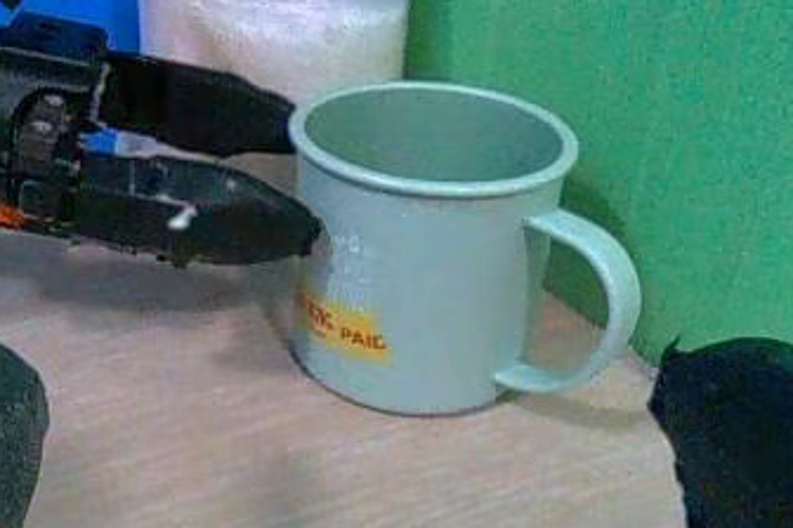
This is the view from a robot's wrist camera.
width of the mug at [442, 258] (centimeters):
8.6
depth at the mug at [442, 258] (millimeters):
260
